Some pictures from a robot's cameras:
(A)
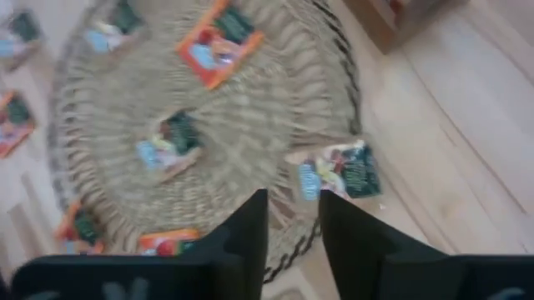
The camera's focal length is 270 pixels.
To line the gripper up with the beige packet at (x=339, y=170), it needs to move 51 mm right.
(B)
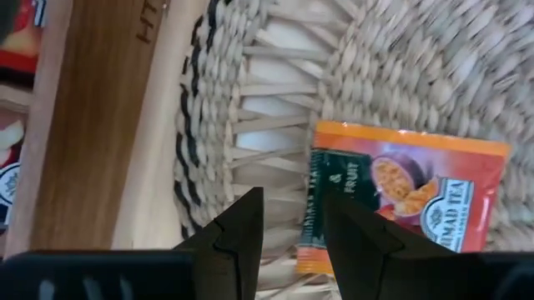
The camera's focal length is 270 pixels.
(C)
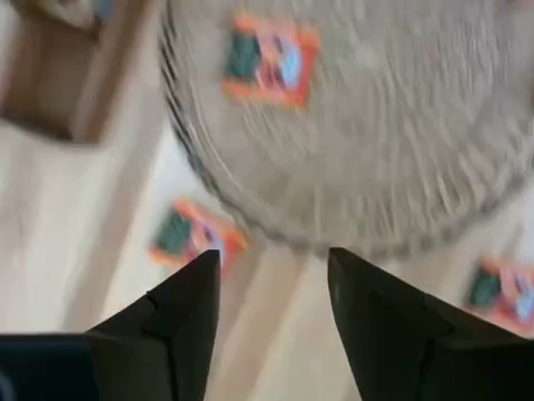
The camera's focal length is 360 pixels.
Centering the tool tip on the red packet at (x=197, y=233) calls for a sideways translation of 55 mm left.
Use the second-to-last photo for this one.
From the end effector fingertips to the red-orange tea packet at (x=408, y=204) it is 49 mm.
